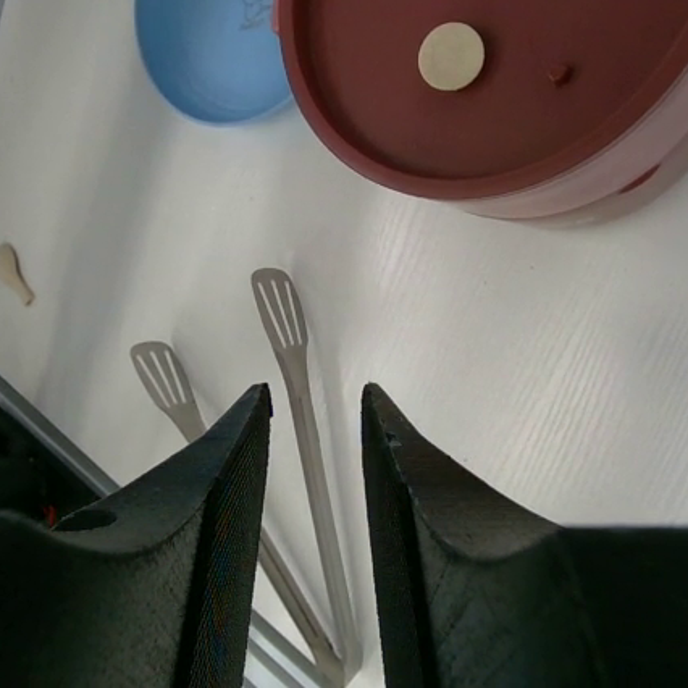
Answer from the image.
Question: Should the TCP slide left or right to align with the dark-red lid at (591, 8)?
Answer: right

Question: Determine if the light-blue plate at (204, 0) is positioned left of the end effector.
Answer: yes

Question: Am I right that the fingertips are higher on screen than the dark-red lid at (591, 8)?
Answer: no

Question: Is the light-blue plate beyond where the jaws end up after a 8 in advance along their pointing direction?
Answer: yes

